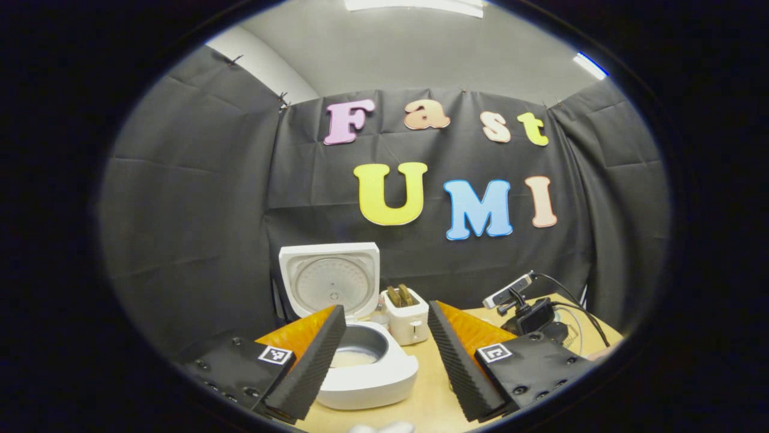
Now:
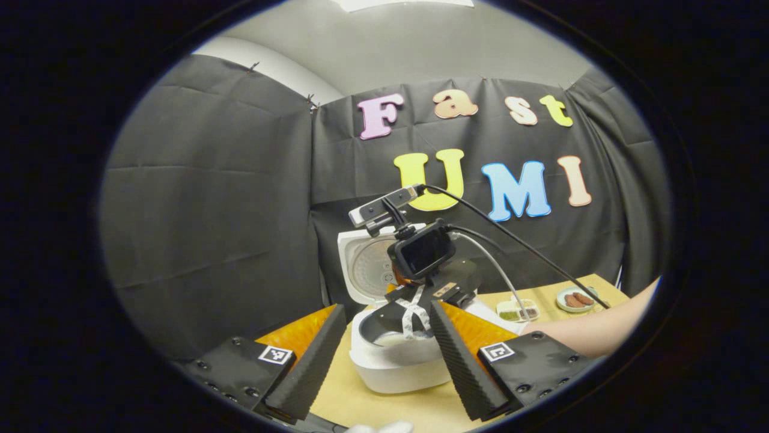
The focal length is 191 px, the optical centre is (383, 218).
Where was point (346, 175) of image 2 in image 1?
[304, 181]
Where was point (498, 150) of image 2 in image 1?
[465, 166]
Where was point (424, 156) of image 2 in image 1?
[386, 168]
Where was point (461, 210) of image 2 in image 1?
[418, 227]
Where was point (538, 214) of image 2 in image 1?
[499, 234]
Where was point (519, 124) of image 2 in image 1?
[491, 140]
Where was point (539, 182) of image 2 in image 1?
[503, 202]
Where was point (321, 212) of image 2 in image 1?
[275, 217]
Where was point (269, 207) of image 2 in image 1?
[222, 209]
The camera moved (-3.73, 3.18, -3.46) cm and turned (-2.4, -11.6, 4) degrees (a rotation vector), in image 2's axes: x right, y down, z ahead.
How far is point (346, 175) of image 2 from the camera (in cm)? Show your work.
Same point in image 1: (304, 181)
Lens distortion: too large to triangulate
Depth by eye ≈ 101.5 cm
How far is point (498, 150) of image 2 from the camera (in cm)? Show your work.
Same point in image 1: (465, 166)
Lens distortion: too large to triangulate
Depth by eye ≈ 81.3 cm
